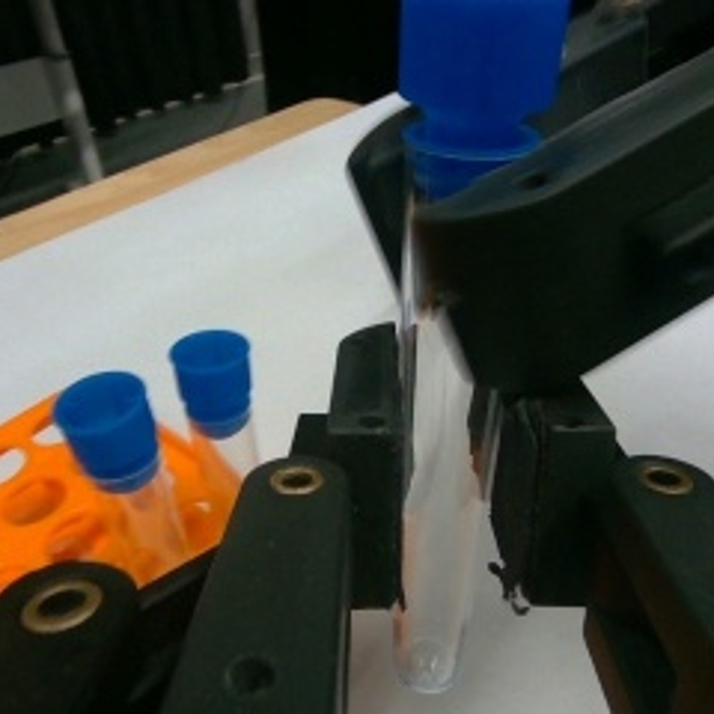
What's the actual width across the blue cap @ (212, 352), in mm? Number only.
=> 14
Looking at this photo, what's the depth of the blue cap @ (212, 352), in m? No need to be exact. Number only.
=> 0.14
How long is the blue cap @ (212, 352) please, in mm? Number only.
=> 22
